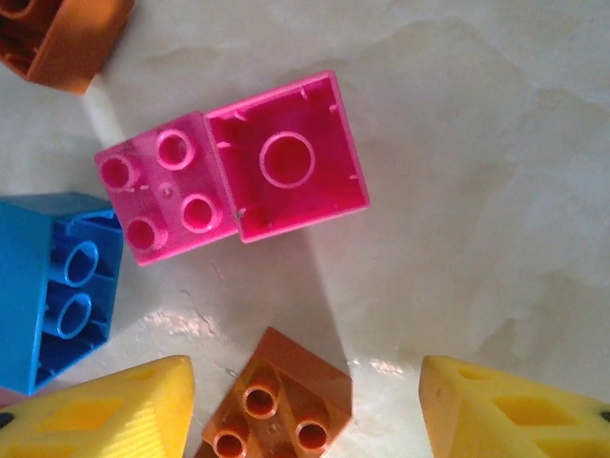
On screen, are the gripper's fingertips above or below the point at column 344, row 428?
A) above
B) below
A
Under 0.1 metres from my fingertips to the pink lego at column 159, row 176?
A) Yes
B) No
A
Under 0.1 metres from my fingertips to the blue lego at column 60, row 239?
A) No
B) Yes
B
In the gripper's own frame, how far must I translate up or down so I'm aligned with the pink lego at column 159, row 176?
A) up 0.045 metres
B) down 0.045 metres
A
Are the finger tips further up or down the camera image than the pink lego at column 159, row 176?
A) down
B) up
A
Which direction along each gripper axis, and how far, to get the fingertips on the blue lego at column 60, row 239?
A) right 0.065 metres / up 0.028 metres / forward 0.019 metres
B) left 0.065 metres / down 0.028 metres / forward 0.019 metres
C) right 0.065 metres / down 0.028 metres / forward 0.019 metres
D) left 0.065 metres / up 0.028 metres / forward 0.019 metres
D
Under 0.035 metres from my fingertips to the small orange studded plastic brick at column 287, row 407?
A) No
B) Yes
B
